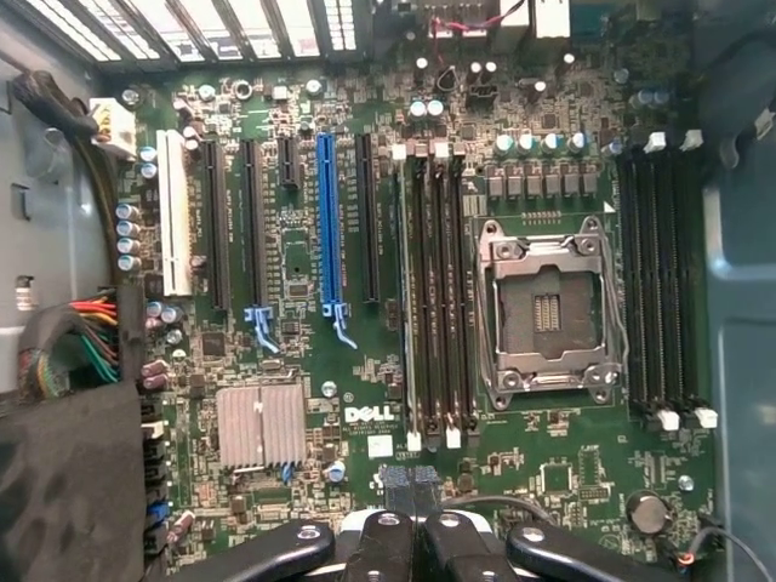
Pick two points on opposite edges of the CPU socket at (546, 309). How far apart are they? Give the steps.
Real size ≈ 8.4 cm
Edges: (542, 235), (551, 390)
Size in pixels = √((551 - 542)² + (390 - 235)²) = 155 px
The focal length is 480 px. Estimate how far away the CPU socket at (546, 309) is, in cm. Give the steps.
Depth = focal length · real size / size in pixels = 480 · 8.4 / 155 = 26.0 cm
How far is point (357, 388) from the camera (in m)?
0.26
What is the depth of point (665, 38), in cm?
26.5
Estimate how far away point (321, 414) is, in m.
0.26
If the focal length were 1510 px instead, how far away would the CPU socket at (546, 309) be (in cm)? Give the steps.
Depth = focal length · real size / size in pixels = 1510 · 8.4 / 155 = 81.8 cm
